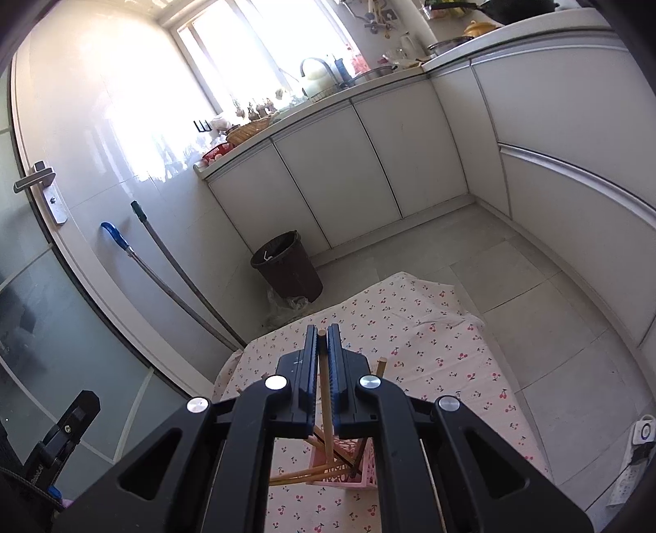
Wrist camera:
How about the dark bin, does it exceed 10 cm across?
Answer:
Yes.
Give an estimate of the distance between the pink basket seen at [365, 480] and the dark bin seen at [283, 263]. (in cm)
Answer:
90.7
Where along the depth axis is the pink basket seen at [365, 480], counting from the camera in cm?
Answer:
20.1
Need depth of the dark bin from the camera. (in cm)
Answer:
104.4
